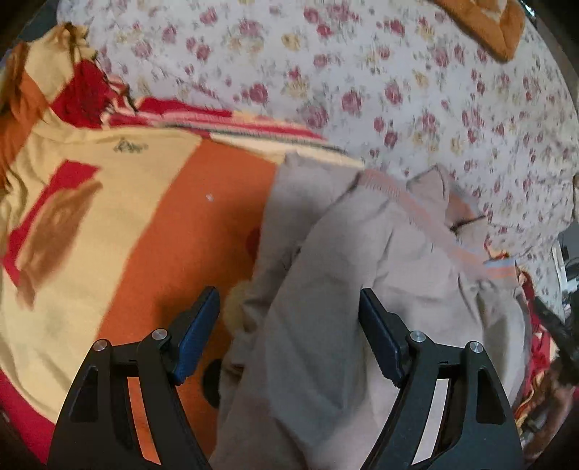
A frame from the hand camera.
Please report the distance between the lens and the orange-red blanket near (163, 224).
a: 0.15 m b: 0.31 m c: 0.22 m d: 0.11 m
a
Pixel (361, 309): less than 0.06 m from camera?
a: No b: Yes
a
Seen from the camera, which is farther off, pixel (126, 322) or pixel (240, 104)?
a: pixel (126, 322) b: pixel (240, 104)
b
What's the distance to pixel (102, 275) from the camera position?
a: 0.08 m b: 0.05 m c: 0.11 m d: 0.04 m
c
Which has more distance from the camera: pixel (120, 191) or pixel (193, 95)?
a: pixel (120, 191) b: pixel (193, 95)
b
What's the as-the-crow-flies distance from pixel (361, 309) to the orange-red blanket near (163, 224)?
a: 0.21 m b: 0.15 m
b
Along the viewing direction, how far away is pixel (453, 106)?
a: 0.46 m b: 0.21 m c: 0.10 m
b
